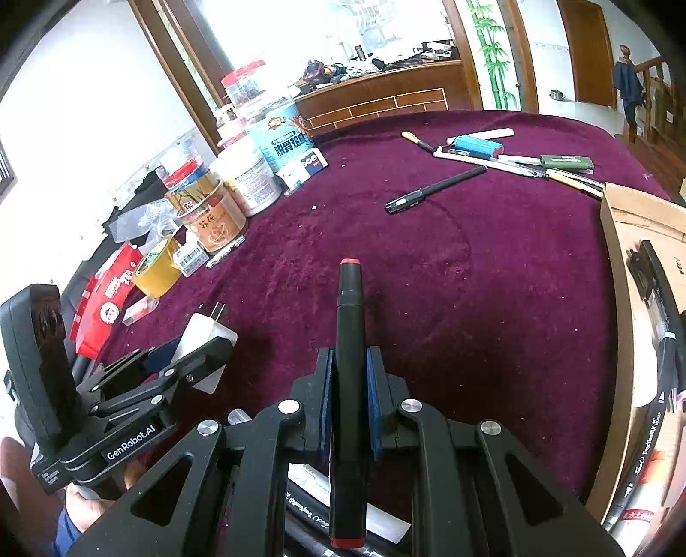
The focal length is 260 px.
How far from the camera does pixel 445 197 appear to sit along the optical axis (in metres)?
0.26

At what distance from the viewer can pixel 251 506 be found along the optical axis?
0.04m

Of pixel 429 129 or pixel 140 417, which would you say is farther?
pixel 429 129

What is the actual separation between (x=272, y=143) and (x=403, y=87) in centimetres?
77.4

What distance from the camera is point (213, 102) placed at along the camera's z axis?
114.6 cm

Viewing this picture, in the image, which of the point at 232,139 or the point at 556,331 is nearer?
the point at 556,331

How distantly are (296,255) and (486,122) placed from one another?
40.6 cm

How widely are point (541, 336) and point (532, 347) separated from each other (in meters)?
0.01

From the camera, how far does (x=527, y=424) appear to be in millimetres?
108

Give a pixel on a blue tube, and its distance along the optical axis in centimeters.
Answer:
(478, 148), 28.3 centimeters

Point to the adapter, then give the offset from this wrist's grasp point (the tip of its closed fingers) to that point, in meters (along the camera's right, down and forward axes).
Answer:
[204,332], offset (-0.096, -0.007, 0.031)

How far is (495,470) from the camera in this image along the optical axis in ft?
0.16

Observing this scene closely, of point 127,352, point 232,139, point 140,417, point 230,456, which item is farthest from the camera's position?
point 232,139

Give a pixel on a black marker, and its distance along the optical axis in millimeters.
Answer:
(350,364), 110 millimeters

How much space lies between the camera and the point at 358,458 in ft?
0.27

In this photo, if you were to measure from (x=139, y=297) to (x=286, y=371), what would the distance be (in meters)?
0.38

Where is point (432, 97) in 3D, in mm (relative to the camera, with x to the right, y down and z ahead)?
(348, -757, 794)

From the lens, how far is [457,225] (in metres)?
0.22

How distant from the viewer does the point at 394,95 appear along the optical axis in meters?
0.82

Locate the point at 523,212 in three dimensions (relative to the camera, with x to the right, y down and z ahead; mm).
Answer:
(174, -75, 205)

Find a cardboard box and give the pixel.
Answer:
(626,274)
